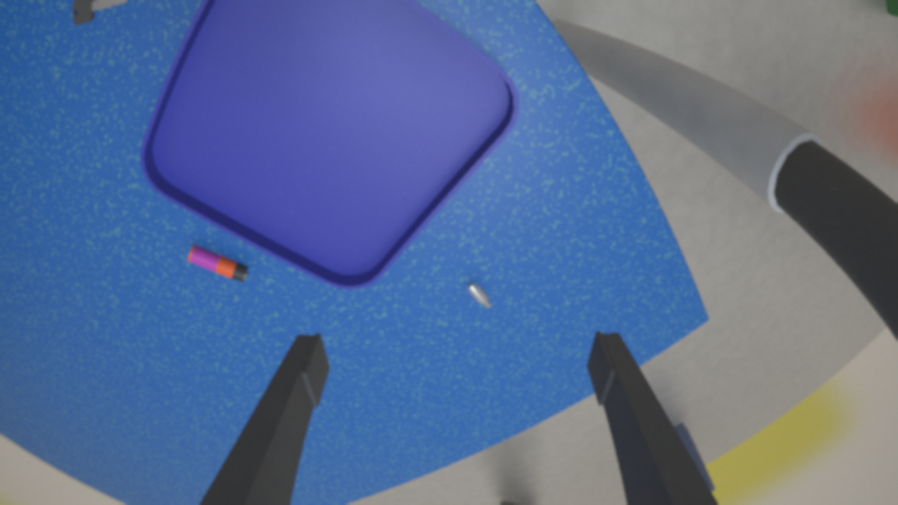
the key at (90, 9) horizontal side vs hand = left
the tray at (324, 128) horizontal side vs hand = left
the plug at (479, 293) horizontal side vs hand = right
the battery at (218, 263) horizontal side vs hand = left
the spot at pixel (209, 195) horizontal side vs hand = left
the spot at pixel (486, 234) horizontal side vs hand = right
